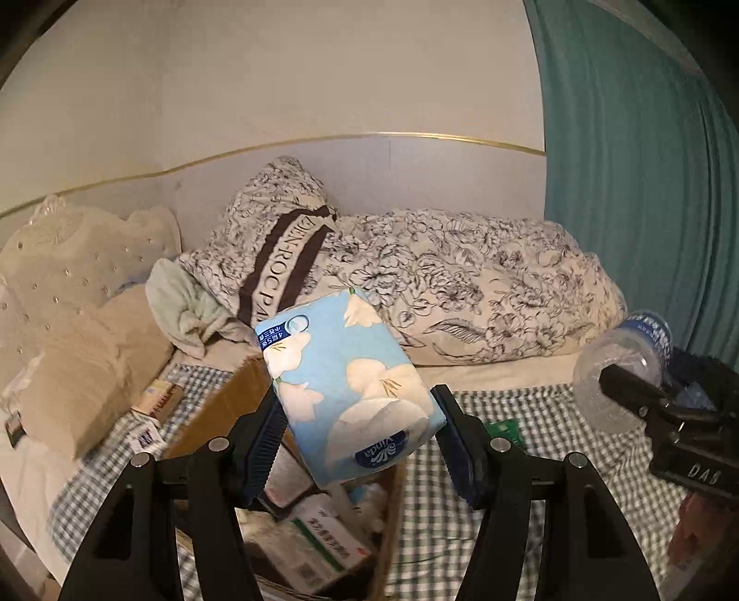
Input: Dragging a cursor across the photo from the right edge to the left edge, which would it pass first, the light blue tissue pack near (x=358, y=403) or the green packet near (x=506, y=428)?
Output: the green packet
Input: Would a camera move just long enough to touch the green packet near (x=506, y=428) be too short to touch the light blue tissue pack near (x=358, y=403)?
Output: no
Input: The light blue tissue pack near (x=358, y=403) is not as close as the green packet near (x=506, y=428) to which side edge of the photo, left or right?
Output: right
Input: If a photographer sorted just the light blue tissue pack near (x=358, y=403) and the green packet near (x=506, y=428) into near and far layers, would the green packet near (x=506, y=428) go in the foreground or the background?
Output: the background
